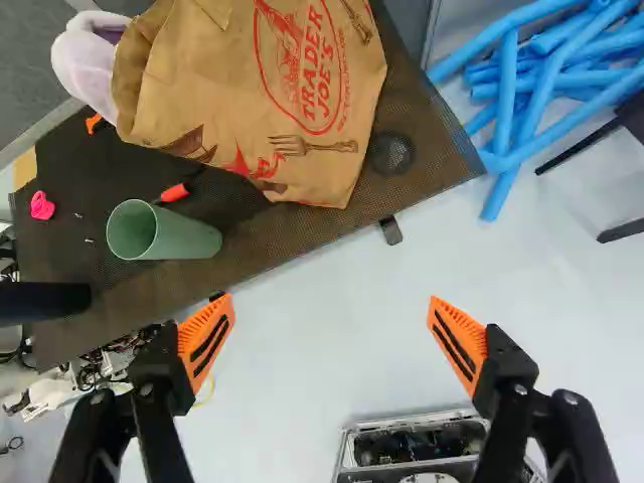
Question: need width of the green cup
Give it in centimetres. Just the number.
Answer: 7.7

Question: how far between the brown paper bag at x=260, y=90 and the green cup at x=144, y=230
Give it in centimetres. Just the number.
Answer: 30.3

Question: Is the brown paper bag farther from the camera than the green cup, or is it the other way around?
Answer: green cup

